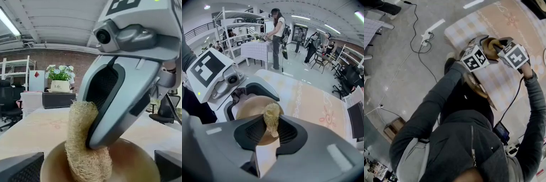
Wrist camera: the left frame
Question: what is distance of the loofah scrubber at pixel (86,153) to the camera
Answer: 88 mm.

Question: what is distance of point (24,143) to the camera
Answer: 152 mm.

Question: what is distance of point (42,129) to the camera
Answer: 232 mm.

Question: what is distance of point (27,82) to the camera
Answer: 2734 mm.

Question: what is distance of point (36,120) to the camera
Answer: 308 mm.

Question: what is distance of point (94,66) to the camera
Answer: 139 mm.

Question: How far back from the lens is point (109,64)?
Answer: 122 mm.

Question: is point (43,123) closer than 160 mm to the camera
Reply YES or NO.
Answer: NO.

